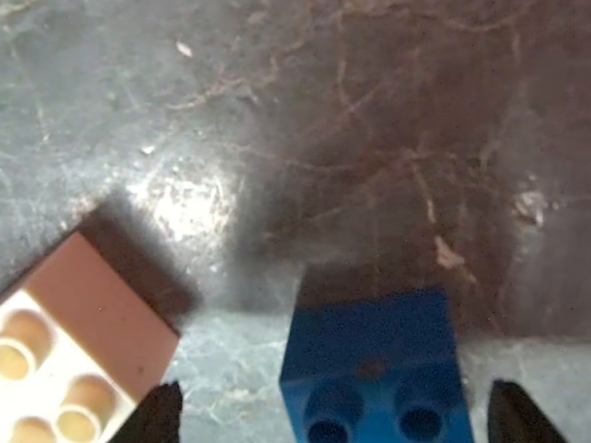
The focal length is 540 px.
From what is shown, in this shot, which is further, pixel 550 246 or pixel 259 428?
pixel 259 428

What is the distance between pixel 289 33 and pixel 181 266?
0.170 ft

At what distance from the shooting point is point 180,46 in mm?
96

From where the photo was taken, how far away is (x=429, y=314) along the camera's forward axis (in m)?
0.11

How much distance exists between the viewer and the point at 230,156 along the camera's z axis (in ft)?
0.34

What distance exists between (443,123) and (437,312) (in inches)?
1.33

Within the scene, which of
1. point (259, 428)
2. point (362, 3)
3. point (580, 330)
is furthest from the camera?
point (259, 428)

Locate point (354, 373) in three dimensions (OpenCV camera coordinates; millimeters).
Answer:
(11, 24, 100)

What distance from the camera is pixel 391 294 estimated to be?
114 millimetres

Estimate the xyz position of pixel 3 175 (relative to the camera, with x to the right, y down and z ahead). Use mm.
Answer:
(-59, -10, 114)

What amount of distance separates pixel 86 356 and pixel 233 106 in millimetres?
50

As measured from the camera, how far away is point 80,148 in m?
0.11

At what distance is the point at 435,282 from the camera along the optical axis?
0.365 ft

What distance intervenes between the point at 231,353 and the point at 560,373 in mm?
70

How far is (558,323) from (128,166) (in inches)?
3.59

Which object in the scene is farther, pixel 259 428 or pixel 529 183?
pixel 259 428

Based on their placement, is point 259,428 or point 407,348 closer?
point 407,348

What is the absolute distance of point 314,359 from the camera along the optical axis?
0.10 meters

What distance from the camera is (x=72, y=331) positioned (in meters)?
0.11

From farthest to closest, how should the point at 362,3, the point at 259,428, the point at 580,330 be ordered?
the point at 259,428 > the point at 580,330 > the point at 362,3

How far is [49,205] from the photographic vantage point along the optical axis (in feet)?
0.38

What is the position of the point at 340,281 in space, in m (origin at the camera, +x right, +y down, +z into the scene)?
(0.010, 0.010, 0.114)
